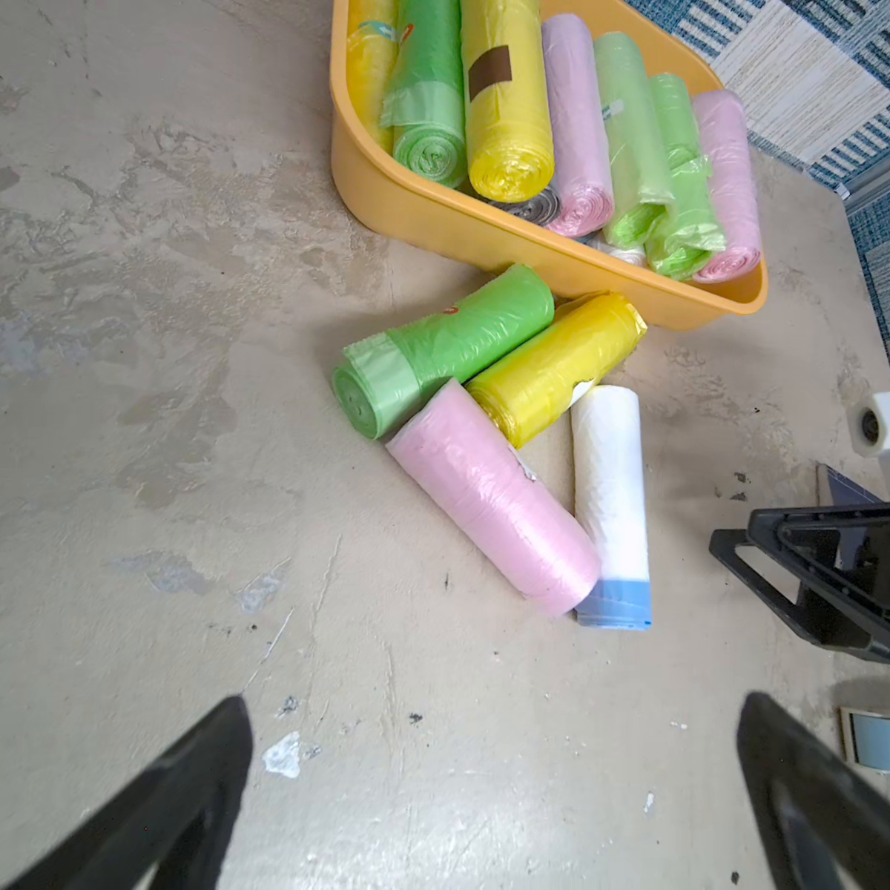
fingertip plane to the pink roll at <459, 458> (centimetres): 16
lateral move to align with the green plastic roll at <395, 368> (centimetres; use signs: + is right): -5
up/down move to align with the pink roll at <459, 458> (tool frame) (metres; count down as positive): 0.04
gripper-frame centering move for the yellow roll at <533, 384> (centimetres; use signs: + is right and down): (2, 2)
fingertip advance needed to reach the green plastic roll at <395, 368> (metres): 0.18
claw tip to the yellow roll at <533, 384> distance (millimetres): 214
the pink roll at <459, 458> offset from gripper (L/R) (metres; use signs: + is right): -0.02
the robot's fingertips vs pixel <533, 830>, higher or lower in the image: higher
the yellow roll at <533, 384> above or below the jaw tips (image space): above
